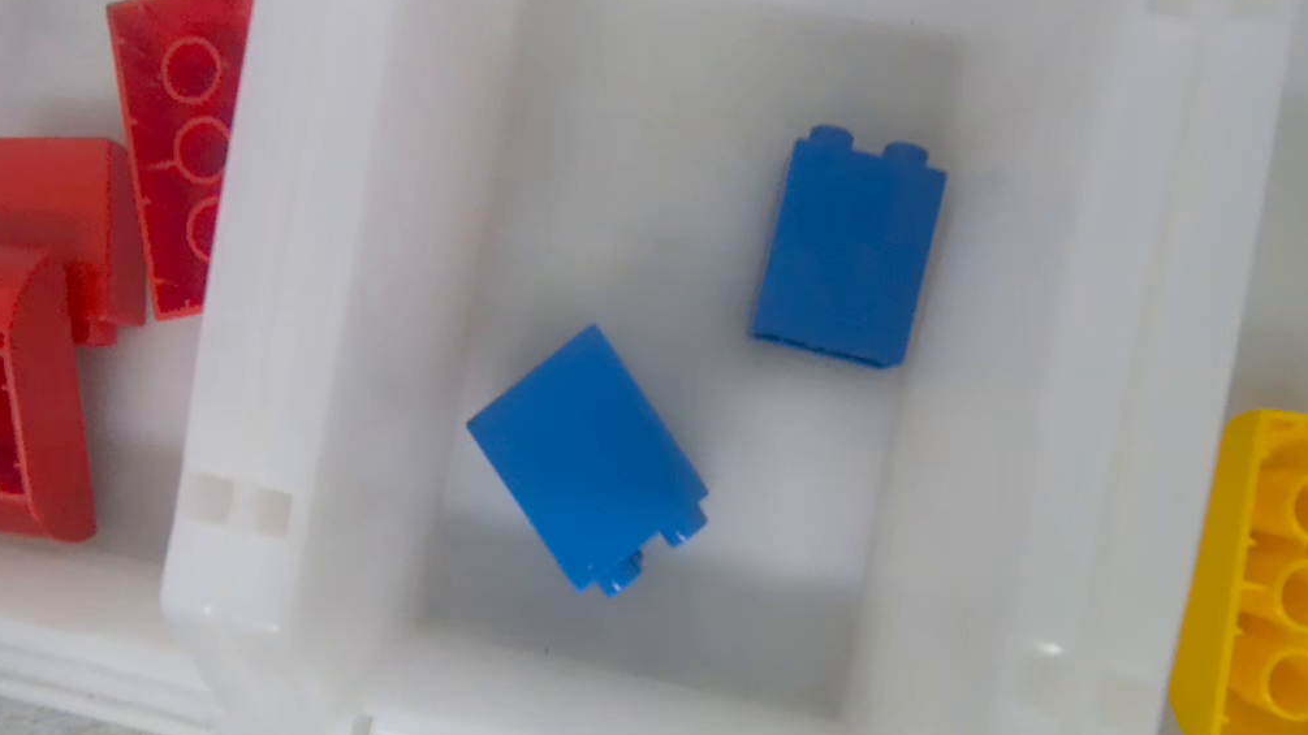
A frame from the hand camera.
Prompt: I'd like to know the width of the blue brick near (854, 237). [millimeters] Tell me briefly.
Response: About 31 mm, judging by the image.

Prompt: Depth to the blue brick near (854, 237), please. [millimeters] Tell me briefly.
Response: Maybe 180 mm.

